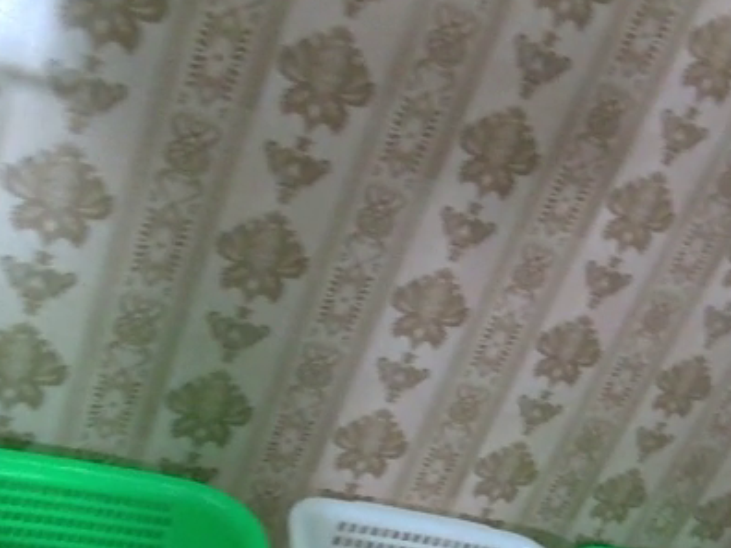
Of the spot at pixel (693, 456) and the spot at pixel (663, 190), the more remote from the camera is the spot at pixel (693, 456).
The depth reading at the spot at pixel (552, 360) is 63 cm.
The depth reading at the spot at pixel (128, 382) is 56 cm.
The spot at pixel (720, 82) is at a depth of 57 cm.
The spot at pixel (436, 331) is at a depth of 60 cm.
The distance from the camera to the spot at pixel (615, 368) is 65 cm.
